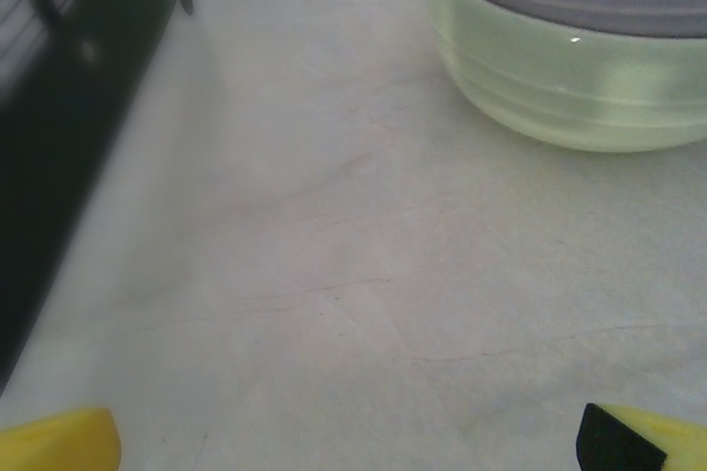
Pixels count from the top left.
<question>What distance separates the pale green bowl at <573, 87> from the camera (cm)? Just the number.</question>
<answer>15</answer>
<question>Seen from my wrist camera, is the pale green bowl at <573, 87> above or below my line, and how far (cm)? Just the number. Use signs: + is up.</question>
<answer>5</answer>
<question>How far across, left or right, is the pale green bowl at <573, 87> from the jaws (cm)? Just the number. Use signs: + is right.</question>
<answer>7</answer>
